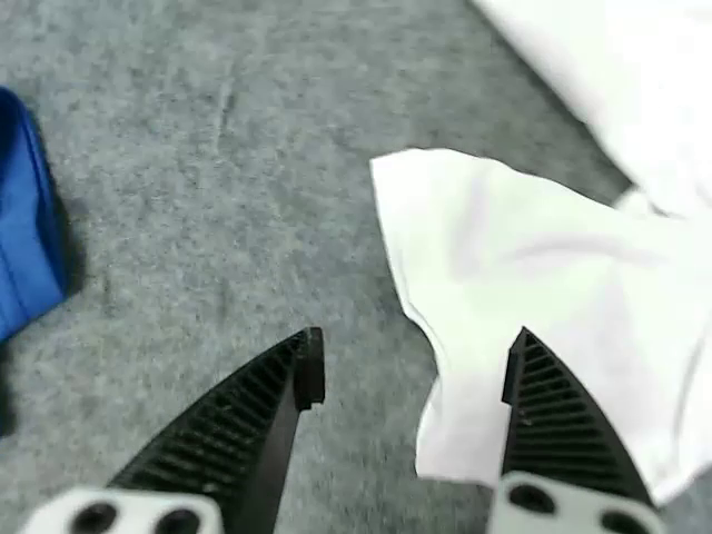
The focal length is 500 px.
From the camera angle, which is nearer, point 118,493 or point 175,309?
point 118,493

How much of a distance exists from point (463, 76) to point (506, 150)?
1.32 inches

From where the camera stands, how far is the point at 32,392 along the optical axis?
17.4 cm

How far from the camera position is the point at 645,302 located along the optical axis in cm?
19.3

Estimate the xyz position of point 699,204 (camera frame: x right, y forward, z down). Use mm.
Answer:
(144, 205, -23)

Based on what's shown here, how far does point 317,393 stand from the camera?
0.409ft

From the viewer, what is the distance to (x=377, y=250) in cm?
19.2

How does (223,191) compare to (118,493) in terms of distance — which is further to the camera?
(223,191)

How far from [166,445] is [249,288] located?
0.324ft

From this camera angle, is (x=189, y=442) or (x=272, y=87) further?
(x=272, y=87)

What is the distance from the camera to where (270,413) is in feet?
0.33

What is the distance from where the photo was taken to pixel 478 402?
0.19 m

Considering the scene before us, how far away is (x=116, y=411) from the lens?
178mm

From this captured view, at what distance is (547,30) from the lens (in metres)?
0.20

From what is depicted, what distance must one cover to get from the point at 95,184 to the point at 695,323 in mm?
228

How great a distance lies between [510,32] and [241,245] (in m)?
0.13

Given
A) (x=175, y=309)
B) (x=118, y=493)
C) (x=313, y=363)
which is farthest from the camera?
(x=175, y=309)

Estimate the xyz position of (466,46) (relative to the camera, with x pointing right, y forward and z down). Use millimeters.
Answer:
(48, 197, -83)

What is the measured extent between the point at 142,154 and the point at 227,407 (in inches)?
4.52

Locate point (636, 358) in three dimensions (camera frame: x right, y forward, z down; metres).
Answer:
(0.113, 0.195, 0.038)

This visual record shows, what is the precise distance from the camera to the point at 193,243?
18.2 cm

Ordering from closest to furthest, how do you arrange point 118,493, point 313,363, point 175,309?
point 118,493 < point 313,363 < point 175,309
